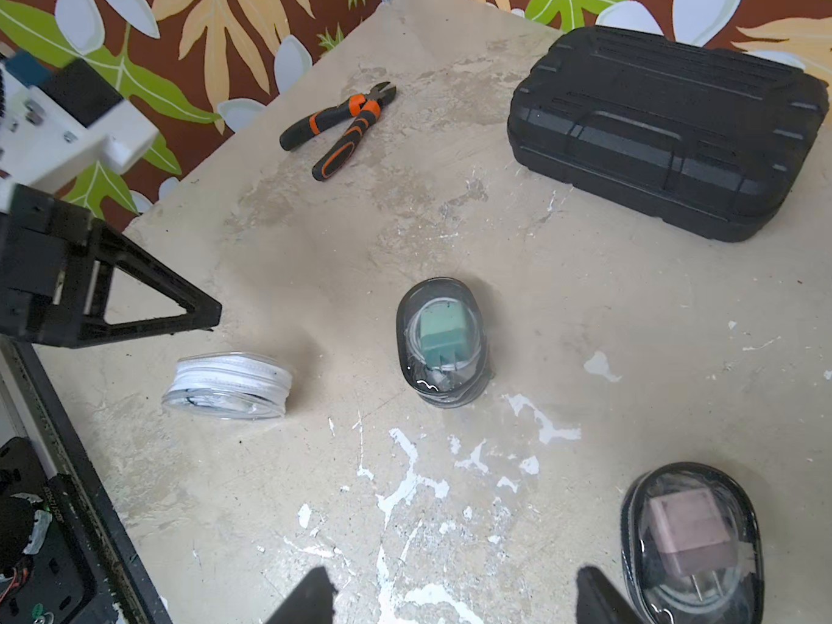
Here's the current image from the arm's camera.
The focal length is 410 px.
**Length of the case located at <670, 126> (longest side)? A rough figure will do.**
Roughly 10 in

